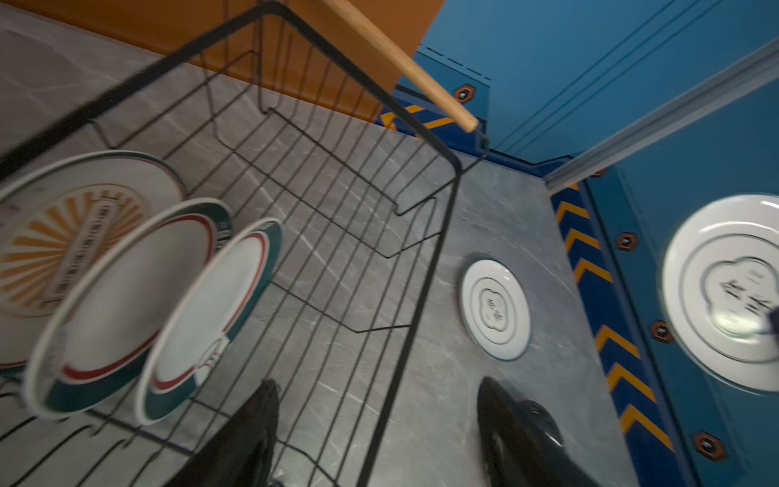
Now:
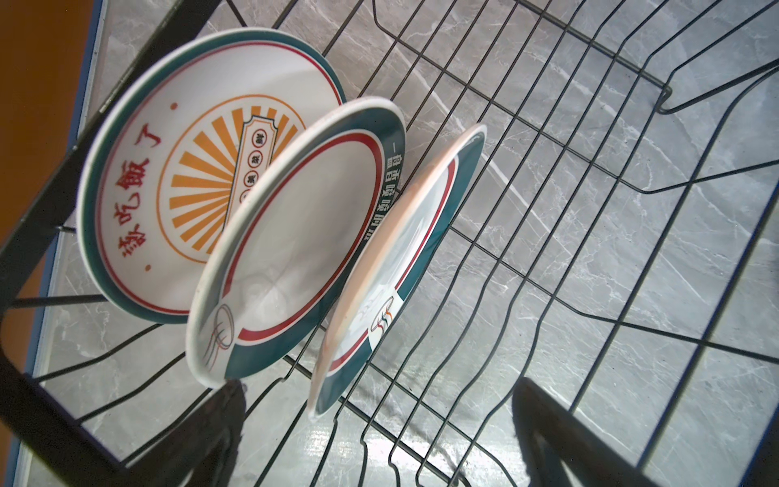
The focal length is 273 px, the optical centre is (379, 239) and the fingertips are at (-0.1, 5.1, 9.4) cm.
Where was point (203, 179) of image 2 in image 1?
[44, 241]
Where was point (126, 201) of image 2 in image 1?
out of view
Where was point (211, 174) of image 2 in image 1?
[52, 237]
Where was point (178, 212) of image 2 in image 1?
[11, 265]
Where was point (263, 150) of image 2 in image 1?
[105, 220]
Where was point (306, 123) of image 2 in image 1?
[147, 203]
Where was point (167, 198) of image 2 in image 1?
[5, 253]
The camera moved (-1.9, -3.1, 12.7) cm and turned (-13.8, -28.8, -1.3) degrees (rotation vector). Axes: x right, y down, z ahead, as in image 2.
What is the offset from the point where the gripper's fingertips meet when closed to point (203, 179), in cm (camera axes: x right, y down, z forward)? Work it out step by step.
In image 1: (44, 241)
Lens distortion: small
With the camera's turn undone = (44, 241) rotated by (13.8, 28.8, 1.3) degrees = (265, 179)
Shift in x = 265 - 203 = 62 px
Pixels from centre = 265 - 379 = -114 px
Depth = (focal length × move right - pixels from centre × move ahead) / shift = (273 × (-1.9) - (-114) × 12.7) / 62 = (-518.7 - (-1447.8)) / 62 = 929.1 / 62 = 15.0 cm
Right of the camera ≈ -9.7 cm
Down from the camera ≈ -3.0 cm
Offset = (right, down, depth) - fingertips = (-9.7, -3.0, 15.0) - (-0.1, 5.1, 9.4) = (-9.6, -8.1, 5.6) cm
Would the fingertips close on that exact spot? no
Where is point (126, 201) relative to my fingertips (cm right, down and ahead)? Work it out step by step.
In image 1: out of view, so can't triangulate
Depth ≈ 12.1 cm
Right of the camera = (x - centre x) × depth / focal length = (126 - 379) × 12.1 / 273 = -11.2 cm
Down from the camera = (y - centre y) × depth / focal length = (201 - 239) × 12.1 / 273 = -1.7 cm
Offset = (right, down, depth) - fingertips = (-11.2, -1.7, 12.1) - (-0.1, 5.1, 9.4) = (-11.1, -6.8, 2.7) cm
Would the fingertips close on that exact spot? no
